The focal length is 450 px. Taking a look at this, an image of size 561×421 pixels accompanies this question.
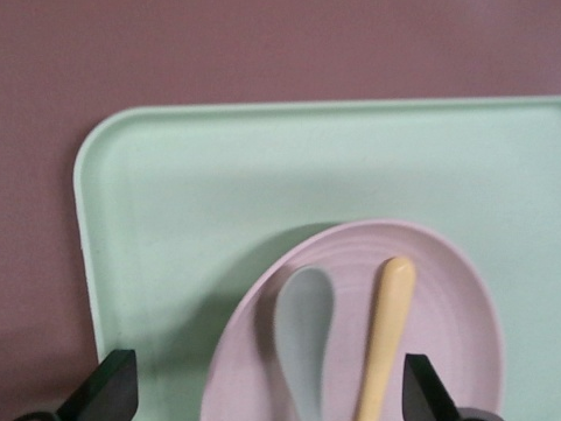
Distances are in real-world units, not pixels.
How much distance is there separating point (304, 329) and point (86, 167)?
0.432ft

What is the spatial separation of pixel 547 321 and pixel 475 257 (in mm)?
91

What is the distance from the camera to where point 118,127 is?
213 millimetres

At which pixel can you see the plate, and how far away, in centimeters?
(353, 366), 25.5 centimeters

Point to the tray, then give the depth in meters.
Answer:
(179, 191), 0.226 meters

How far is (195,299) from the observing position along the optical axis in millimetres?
228

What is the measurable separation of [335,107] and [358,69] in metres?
0.034

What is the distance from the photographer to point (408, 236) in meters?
0.259

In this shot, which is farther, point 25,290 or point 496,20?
point 496,20

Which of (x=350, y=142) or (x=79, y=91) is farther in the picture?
(x=350, y=142)

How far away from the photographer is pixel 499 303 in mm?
312

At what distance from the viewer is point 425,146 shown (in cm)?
28.8

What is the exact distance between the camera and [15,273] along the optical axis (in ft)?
0.659

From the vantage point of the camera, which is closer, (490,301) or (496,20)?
(490,301)

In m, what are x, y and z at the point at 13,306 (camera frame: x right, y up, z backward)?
(-0.116, -0.042, -0.201)

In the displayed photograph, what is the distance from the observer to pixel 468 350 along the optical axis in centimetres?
28.1

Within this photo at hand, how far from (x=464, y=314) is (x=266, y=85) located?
184 mm

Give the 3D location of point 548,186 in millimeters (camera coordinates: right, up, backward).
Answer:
(205, 19, -335)

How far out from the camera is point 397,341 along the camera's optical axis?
10.12 inches
